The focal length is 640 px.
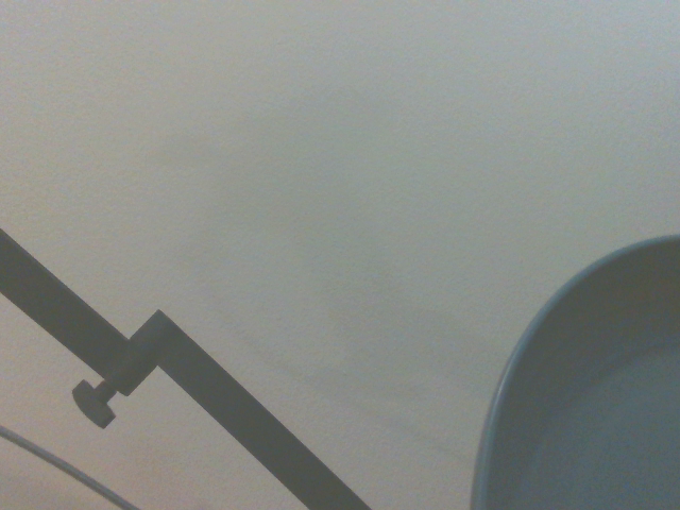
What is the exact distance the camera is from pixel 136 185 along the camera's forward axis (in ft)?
1.649

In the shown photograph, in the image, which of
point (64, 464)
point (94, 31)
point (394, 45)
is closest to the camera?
point (64, 464)

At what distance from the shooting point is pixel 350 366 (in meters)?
0.550

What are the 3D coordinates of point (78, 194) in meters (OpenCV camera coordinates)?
(-0.197, -0.052, 0.493)

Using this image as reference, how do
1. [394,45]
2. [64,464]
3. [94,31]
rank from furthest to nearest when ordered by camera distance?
1. [394,45]
2. [94,31]
3. [64,464]

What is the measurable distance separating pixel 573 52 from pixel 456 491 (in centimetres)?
40.8

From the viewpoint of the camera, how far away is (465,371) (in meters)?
0.576

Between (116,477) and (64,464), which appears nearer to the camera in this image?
(64,464)

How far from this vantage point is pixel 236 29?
51.5cm

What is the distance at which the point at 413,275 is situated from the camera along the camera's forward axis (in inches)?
22.04

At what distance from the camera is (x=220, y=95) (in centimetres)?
51.4

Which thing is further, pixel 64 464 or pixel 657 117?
pixel 657 117

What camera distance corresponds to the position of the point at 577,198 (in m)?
0.592

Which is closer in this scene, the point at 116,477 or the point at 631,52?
the point at 116,477

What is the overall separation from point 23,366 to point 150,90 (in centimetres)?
23.1

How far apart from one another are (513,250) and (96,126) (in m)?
0.365

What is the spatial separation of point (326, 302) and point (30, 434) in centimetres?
24.9

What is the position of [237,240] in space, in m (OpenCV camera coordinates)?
(-0.081, -0.018, 0.523)

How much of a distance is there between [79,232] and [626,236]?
48.0cm

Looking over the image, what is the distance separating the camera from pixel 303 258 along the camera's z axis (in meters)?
0.536

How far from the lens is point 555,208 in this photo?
23.14 inches

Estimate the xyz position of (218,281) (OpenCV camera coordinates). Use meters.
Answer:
(-0.096, 0.015, 0.521)

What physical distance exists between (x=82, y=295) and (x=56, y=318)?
109 mm
